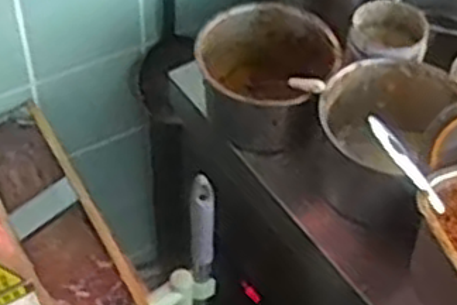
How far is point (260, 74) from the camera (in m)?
0.936
